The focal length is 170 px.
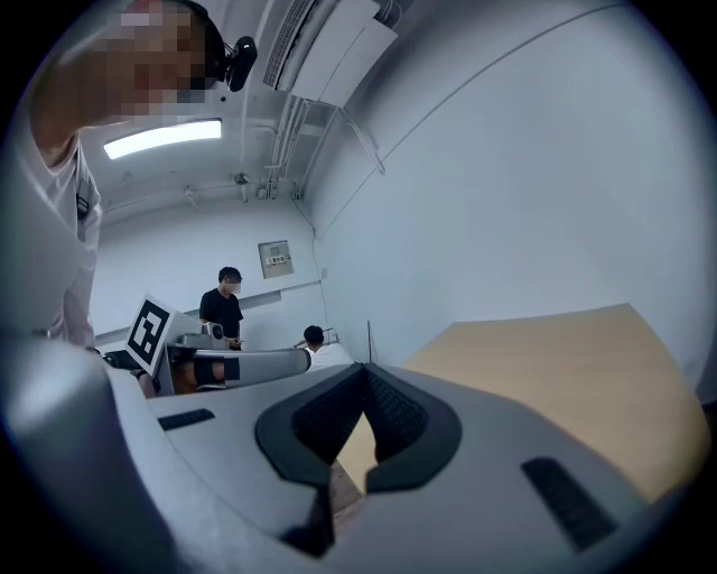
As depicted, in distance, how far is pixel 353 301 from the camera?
78.83 inches

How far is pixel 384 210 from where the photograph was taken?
4.199 feet

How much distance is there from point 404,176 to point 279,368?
1.279 metres

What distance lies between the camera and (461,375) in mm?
479

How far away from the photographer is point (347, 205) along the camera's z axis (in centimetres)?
166.6

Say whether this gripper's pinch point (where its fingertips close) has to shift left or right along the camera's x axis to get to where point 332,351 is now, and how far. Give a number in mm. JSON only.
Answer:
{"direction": "left", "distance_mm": 260}

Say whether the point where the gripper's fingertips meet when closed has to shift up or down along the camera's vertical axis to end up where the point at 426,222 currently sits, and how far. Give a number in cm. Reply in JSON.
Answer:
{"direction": "up", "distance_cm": 44.3}

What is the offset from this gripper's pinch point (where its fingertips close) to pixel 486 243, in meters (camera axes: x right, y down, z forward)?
(0.648, -0.254, 0.635)

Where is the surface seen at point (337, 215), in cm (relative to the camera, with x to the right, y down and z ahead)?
(-27.7, -77.6, 186.2)

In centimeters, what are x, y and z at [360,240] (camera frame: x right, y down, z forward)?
(-1.6, -42.0, 163.4)

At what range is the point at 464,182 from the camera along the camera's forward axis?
74.6cm

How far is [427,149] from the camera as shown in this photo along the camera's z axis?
2.780 ft

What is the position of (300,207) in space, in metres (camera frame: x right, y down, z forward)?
(-0.990, -1.221, 2.529)

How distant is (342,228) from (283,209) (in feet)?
4.120

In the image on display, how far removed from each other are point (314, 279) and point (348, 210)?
123.1 cm

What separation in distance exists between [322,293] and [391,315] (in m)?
1.373

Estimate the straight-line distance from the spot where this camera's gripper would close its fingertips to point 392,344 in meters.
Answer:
1.605

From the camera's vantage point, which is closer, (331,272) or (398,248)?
(398,248)

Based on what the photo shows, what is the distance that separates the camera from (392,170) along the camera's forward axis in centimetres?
111.2

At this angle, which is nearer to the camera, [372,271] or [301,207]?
[372,271]

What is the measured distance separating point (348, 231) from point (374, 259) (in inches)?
19.18

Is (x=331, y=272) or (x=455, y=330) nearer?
(x=455, y=330)

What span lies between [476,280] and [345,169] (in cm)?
158.3

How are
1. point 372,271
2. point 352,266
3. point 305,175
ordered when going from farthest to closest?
point 305,175, point 352,266, point 372,271

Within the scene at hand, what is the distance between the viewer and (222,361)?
11.2 cm

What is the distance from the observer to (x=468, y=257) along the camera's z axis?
84.2cm

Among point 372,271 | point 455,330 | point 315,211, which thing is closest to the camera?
point 455,330
